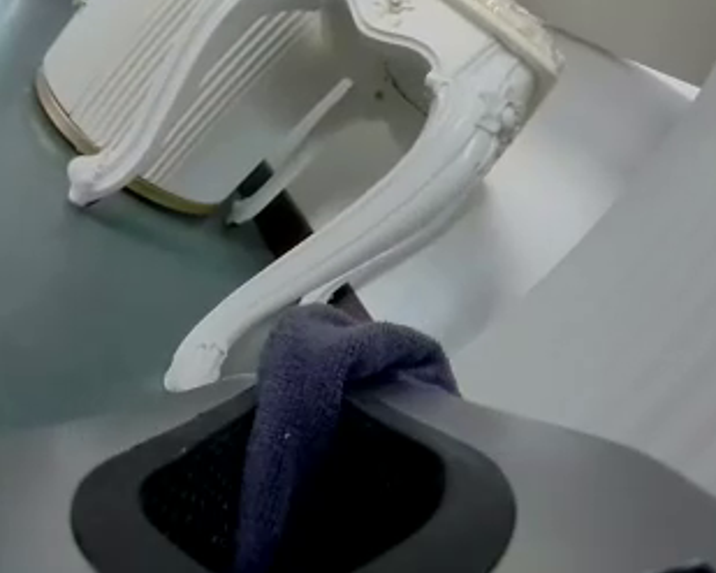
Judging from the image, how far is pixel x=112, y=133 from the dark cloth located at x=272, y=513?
About 450 mm
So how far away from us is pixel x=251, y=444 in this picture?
About 85 mm
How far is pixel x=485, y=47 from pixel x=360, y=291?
About 459 mm
